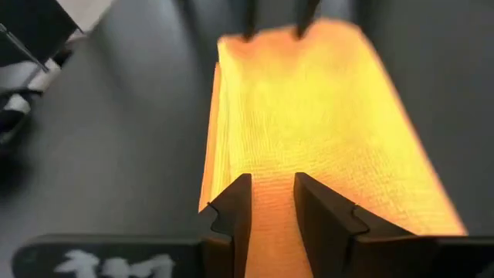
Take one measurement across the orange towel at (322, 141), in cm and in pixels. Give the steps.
Actual size ≈ 12.2 cm
Edges: (205, 174), (406, 118)
Apparent size = sqrt((406 - 205)^2 + (174 - 118)^2) = 209 px
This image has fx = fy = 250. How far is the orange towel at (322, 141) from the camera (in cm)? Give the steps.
Depth = focal length * actual size / apparent size = 250 * 12.2 / 209 = 14.6 cm
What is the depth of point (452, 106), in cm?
14.2
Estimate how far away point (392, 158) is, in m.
0.129
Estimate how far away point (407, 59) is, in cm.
16.9
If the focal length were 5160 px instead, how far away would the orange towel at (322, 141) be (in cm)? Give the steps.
Depth = focal length * actual size / apparent size = 5160 * 12.2 / 209 = 301.2 cm
